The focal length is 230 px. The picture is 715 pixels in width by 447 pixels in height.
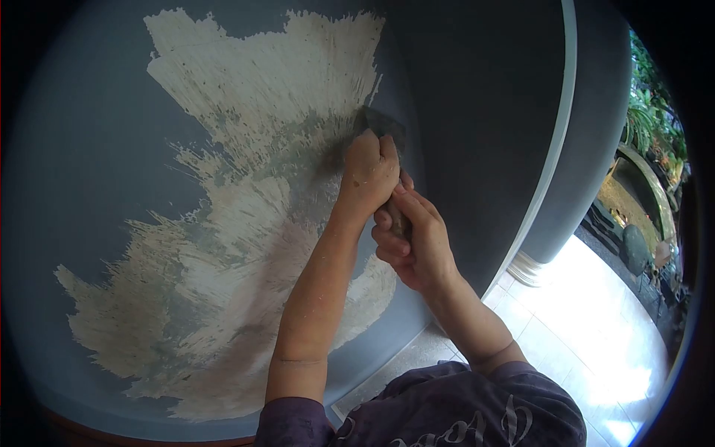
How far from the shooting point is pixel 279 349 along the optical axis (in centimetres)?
25.5

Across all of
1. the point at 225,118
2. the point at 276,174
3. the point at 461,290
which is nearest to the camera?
the point at 225,118

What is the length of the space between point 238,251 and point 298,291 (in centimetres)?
8.8

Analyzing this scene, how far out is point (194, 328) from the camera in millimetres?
264

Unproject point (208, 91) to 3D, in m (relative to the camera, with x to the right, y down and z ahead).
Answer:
(-0.120, -0.122, 0.141)

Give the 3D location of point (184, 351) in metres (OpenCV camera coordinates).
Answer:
(-0.274, 0.197, 0.271)

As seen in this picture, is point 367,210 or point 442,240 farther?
point 367,210

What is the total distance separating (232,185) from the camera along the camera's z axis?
208 millimetres

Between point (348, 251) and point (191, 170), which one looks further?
point (348, 251)

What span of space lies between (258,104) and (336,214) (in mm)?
134

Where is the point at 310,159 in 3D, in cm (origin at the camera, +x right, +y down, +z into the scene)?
(-4.3, -8.6, 24.9)

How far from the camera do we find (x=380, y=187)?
8.43 inches

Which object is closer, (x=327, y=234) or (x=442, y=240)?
(x=442, y=240)

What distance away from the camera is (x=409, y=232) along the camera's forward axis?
0.720ft

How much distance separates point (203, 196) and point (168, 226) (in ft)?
0.168

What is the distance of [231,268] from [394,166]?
0.741ft

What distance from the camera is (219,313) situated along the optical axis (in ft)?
0.921

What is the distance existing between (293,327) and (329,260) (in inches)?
3.78

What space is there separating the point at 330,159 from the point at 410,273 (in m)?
0.161

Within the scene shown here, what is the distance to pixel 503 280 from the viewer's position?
1446 mm

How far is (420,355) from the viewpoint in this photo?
1.400 metres

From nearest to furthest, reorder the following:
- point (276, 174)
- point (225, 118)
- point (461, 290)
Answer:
point (225, 118) < point (461, 290) < point (276, 174)

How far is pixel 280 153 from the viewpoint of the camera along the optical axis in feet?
0.730
